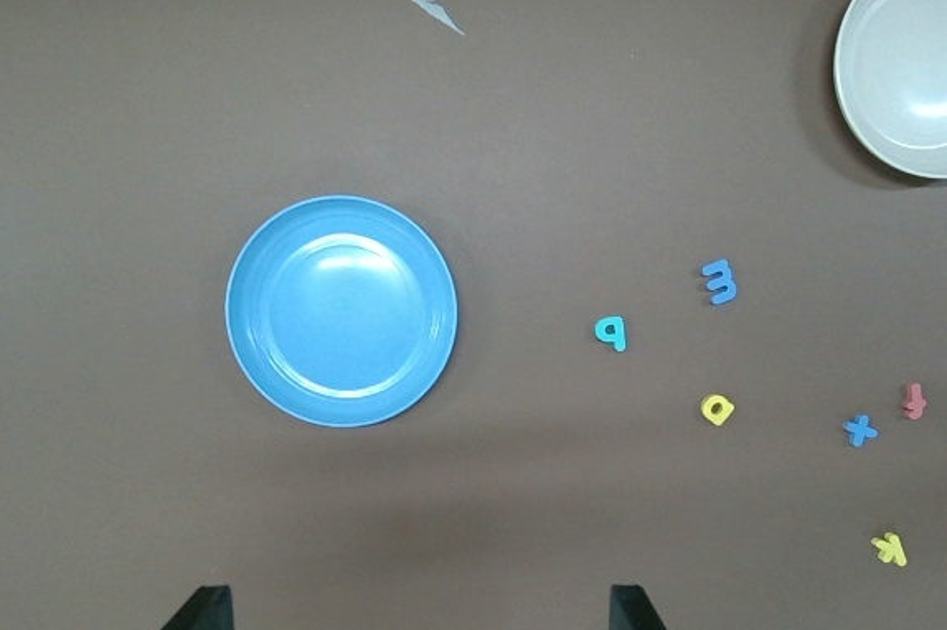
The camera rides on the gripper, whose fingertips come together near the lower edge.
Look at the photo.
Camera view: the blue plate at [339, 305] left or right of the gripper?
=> Left.
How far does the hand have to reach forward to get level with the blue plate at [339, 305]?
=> About 403 millimeters.
